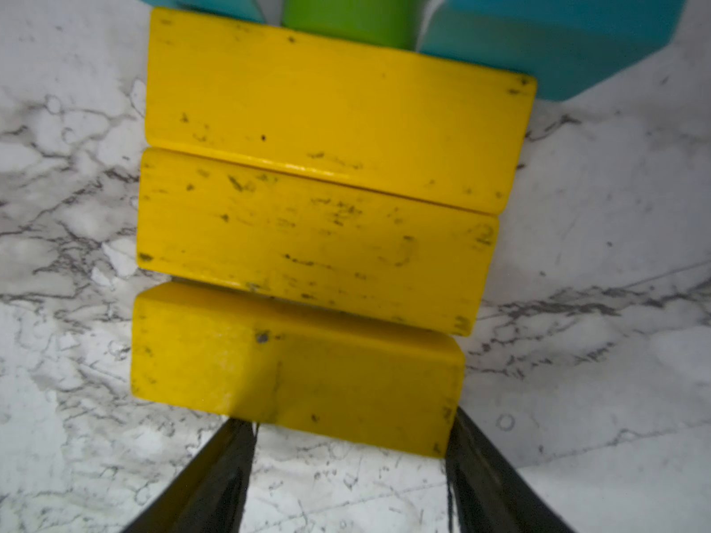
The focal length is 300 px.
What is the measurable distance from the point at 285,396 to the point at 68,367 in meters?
0.083

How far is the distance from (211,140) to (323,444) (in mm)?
93

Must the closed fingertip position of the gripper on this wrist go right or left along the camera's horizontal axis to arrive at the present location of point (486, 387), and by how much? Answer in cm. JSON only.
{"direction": "right", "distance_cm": 4.2}

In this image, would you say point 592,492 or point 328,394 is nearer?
point 328,394

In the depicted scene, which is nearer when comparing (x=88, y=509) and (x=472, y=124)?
(x=472, y=124)

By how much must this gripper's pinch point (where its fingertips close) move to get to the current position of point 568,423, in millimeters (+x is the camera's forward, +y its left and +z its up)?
(1, -69, 2)

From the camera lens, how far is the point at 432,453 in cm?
8.2

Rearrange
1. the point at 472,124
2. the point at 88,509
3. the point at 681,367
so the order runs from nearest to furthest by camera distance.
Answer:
the point at 472,124, the point at 681,367, the point at 88,509

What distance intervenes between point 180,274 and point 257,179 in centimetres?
3.1

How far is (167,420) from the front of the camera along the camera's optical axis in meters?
0.104

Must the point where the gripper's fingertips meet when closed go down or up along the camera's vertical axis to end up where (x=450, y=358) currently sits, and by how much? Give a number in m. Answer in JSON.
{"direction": "up", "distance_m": 0.027}

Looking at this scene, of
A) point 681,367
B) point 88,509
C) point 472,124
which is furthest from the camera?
point 88,509

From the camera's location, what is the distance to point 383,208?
2.84 inches

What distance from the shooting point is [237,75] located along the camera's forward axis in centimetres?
6.7

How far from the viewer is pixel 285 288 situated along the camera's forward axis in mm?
77

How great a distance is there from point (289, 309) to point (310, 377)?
18 mm

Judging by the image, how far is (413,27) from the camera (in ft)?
0.224

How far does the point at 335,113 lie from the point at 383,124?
0.011 metres

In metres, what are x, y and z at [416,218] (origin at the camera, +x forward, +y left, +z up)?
(0.072, -0.015, 0.011)

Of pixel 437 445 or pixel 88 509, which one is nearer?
pixel 437 445

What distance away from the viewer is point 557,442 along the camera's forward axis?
0.323 ft

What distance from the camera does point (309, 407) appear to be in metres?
0.080

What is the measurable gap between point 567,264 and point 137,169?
13.0 cm

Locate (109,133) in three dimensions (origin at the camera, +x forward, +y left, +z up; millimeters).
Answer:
(87, 74, 37)

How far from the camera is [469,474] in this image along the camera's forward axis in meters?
0.081

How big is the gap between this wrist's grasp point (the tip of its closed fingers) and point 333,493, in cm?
2.8

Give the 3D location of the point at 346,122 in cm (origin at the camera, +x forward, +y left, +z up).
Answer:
(6.8, 0.2, 3.1)
